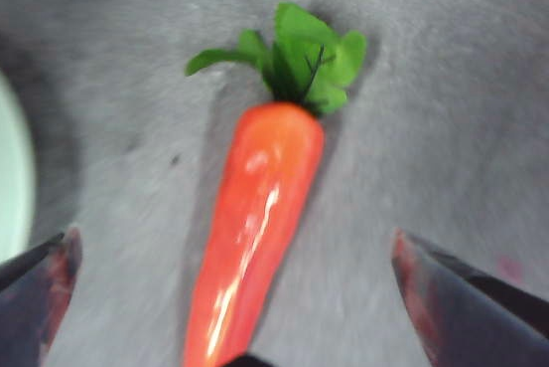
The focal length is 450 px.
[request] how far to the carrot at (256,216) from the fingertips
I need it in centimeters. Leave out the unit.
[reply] 5.0
